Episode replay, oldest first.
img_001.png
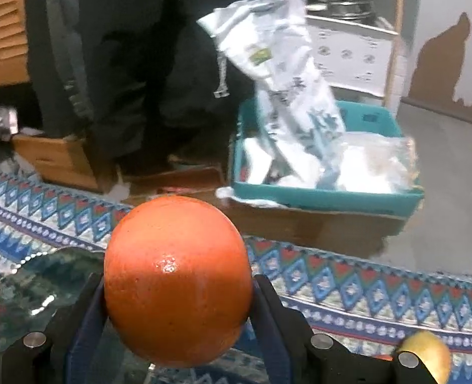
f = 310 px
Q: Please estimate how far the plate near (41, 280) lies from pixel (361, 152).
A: ~55.3 centimeters
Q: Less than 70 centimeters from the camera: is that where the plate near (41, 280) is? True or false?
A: true
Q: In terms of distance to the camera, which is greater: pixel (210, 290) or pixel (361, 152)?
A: pixel (361, 152)
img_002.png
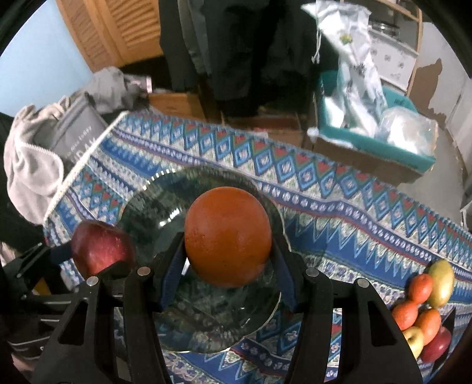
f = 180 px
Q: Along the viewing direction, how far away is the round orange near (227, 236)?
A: ~9.1 centimeters
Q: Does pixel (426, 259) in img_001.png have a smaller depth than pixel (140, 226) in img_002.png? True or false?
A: false
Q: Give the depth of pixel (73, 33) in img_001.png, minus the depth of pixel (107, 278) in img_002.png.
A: 36.6 centimeters
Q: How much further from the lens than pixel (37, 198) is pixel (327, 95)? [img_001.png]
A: ~16.4 centimeters
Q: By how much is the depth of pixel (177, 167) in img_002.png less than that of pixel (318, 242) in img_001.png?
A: 26.1 centimeters
